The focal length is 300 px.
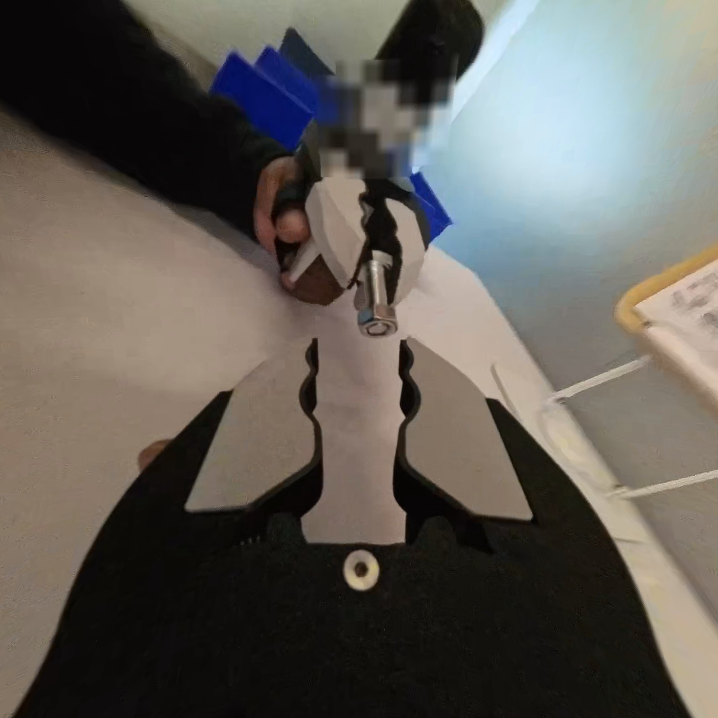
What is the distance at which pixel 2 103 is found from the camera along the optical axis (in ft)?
0.70

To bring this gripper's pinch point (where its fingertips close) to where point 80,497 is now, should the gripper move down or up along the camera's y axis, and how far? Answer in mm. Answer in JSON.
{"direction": "down", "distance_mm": 64}

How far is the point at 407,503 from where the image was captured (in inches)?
2.94

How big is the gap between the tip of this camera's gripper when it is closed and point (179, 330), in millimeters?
118

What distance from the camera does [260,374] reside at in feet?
0.32

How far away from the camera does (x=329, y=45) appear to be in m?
0.95

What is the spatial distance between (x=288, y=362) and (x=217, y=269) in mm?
174

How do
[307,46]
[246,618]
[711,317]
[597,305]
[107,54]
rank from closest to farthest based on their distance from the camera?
[246,618]
[107,54]
[711,317]
[597,305]
[307,46]

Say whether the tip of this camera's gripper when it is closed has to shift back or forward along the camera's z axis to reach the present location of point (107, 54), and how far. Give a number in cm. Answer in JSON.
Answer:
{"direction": "forward", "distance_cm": 6.1}

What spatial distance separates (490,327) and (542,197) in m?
0.37

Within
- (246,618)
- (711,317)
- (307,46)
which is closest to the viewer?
(246,618)

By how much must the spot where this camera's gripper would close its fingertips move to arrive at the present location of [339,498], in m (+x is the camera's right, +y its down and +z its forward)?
(-0.011, 0.092, 0.033)

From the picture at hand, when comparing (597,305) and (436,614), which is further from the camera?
(597,305)

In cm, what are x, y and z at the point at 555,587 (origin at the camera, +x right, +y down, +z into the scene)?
(3.2, 3.8, 5.0)

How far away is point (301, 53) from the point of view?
0.85 m

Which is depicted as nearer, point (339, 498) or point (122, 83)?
point (339, 498)

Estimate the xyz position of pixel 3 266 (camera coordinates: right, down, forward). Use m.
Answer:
(-0.177, -0.046, 0.150)

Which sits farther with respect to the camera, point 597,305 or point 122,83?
point 597,305

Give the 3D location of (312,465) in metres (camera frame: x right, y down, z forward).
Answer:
(-0.011, 0.025, 0.072)

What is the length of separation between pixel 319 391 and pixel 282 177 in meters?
0.15

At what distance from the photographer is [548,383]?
528mm

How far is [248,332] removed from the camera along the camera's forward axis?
8.45 inches

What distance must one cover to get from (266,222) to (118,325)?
129 mm

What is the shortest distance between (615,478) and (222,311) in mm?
545

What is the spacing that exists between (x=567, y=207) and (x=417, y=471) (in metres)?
0.77

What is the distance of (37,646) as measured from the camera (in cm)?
9.1

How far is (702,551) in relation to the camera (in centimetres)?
34.8
